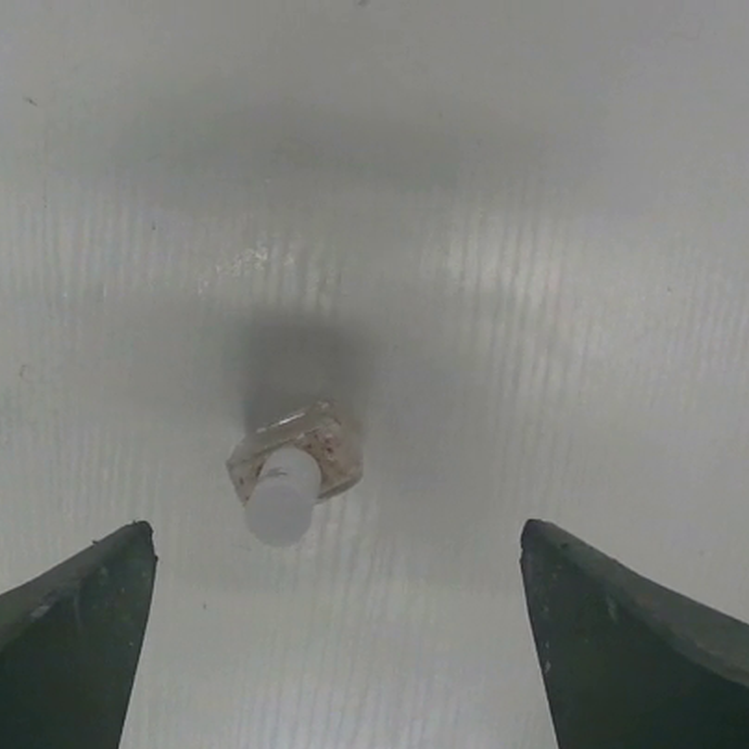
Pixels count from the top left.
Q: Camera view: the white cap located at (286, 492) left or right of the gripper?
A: Left
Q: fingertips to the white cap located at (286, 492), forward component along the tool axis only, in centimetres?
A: 2.1 cm
